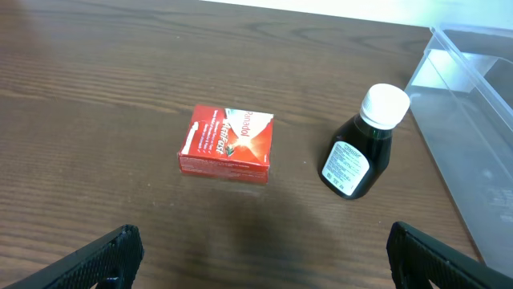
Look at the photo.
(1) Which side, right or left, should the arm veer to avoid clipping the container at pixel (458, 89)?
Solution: Left.
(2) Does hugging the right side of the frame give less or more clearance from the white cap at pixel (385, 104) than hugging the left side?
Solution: Less.
